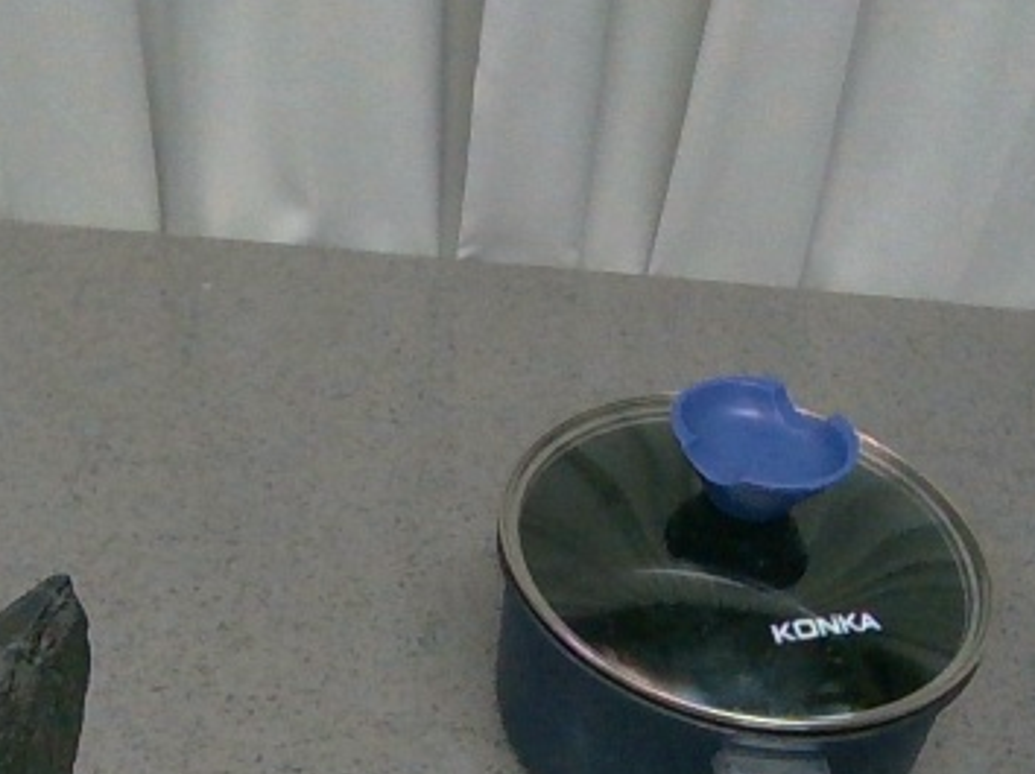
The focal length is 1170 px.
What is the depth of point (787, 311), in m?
0.727
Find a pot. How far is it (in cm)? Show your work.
Pixel: (729, 681)
Edge pixels: (508, 729), (926, 737)
Apparent span = sqrt((926 - 508)^2 + (737 - 729)^2) = 418 px
Physical span: about 13.7 cm
Distance from the camera = focal length * physical span / apparent span = 1170 * 13.7 / 418 = 38.3 cm
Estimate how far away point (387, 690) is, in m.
0.448
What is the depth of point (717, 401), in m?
0.398
